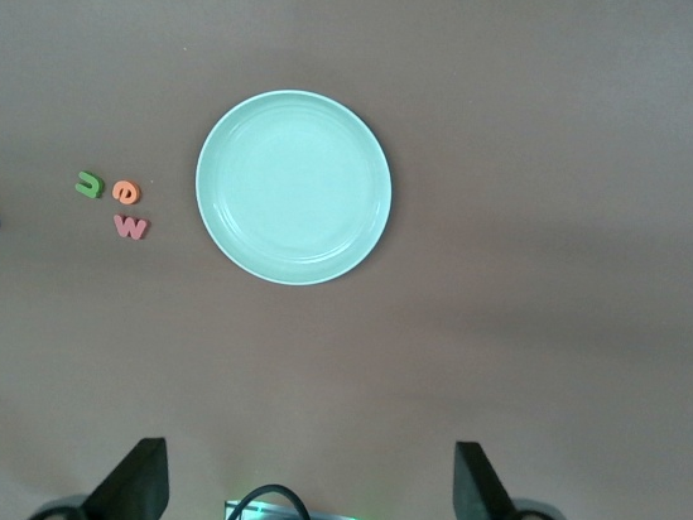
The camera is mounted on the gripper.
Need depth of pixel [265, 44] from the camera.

47.6 centimetres.

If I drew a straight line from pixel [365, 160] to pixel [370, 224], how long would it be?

6.5 centimetres.

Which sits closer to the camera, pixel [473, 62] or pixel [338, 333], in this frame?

Pixel [473, 62].

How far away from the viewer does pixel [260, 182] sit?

51.6 centimetres.

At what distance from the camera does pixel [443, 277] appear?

54.5 centimetres.

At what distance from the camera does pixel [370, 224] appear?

51.6 centimetres.

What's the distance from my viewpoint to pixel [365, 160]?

49.7 centimetres.

